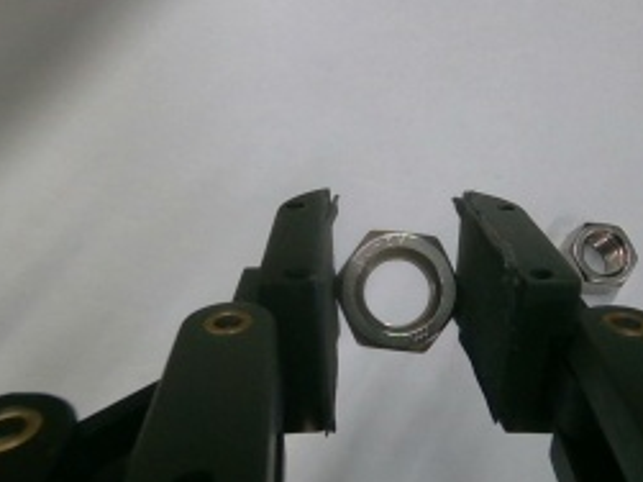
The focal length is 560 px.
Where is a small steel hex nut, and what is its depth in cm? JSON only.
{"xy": [411, 247], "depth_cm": 9.1}
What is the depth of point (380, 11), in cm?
20.3
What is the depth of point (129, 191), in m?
0.176
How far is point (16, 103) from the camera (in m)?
0.180
